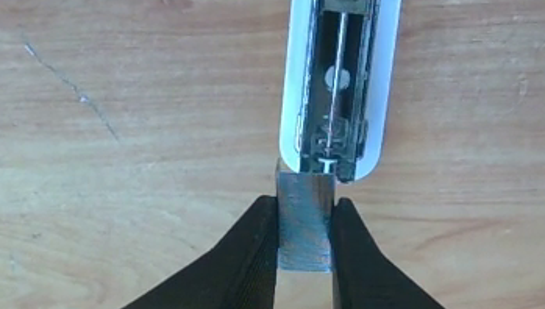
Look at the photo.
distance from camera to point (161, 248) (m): 0.224
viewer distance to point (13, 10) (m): 0.201
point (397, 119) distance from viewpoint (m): 0.198
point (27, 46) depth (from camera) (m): 0.205
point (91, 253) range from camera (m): 0.228
